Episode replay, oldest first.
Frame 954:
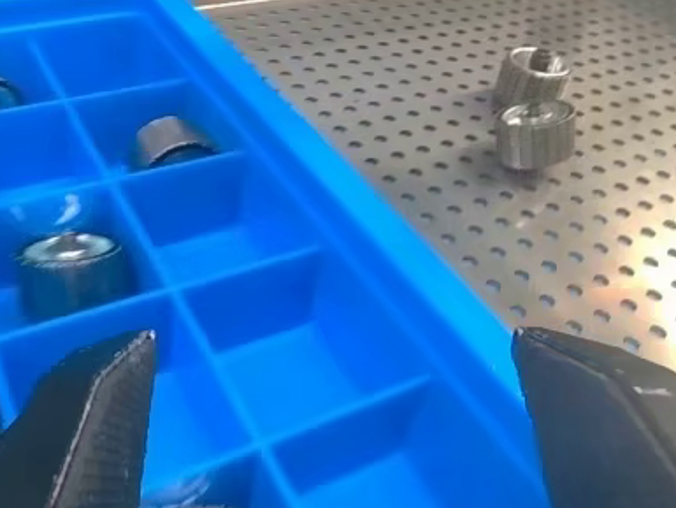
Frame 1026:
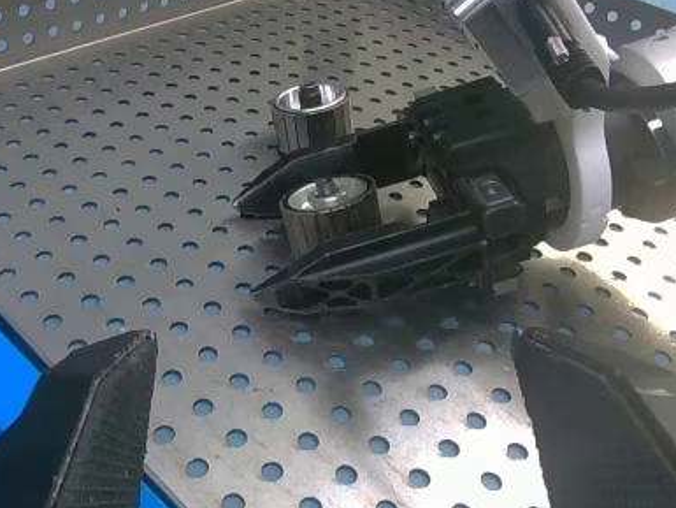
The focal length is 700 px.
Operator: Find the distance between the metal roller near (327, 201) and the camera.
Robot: 0.24 m.
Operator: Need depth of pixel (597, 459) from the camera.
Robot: 0.08 m.
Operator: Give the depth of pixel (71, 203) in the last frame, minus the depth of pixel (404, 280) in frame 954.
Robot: 0.09 m.
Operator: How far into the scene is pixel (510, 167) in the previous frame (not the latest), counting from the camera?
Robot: 0.34 m.
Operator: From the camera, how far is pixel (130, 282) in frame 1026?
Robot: 0.24 m.
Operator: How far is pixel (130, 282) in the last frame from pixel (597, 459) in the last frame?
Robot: 0.19 m.
